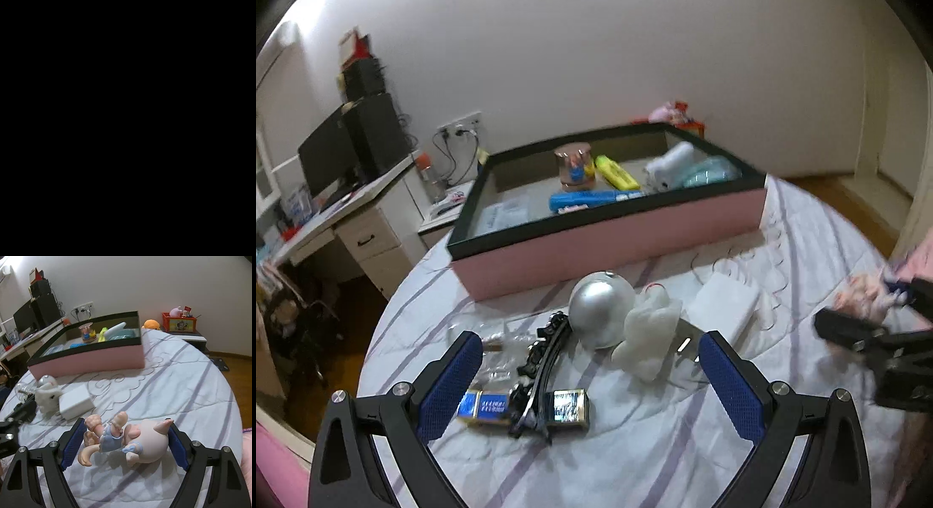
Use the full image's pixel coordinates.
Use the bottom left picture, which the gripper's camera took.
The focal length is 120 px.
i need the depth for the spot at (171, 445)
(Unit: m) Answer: That's 0.083 m.
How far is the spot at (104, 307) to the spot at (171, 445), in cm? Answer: About 135.9 cm.
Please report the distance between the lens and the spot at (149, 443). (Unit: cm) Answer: About 7.9 cm.
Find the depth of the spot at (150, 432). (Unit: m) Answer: 0.085 m or so.
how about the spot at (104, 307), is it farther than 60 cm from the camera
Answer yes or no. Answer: Yes
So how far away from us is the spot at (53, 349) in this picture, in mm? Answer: Somewhere near 280 mm.
